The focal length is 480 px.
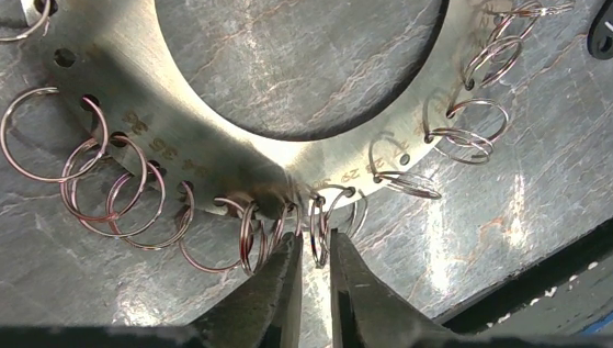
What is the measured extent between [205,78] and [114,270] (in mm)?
63

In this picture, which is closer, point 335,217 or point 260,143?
point 260,143

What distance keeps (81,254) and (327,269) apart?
8.4 centimetres

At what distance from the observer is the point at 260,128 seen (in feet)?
0.463

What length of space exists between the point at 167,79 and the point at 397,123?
76 mm

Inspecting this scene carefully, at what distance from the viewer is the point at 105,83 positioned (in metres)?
0.116

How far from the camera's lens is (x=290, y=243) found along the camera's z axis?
13.7cm

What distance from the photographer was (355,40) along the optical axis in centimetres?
14.2

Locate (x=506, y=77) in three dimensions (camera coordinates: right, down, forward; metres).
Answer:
(0.074, -0.036, 0.173)

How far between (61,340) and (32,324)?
0.126 m

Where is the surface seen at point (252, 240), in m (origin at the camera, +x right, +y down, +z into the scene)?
(-0.017, 0.021, 0.151)

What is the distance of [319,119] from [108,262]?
0.076 meters

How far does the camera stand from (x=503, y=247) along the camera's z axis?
21.9 centimetres

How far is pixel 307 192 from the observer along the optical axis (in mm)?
155

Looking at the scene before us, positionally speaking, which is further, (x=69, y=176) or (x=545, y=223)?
(x=545, y=223)

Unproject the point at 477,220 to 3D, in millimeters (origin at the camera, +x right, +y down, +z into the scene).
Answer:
(74, 20, 201)

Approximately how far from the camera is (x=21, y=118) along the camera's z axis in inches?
4.50

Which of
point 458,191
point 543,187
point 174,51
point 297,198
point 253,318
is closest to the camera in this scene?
point 253,318

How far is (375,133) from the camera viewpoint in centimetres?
15.7

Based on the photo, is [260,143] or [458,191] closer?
[260,143]

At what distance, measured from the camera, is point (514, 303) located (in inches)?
9.73

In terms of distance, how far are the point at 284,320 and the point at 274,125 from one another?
0.232 ft

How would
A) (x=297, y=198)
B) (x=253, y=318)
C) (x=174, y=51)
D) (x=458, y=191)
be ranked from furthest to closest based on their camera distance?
(x=458, y=191) → (x=297, y=198) → (x=174, y=51) → (x=253, y=318)
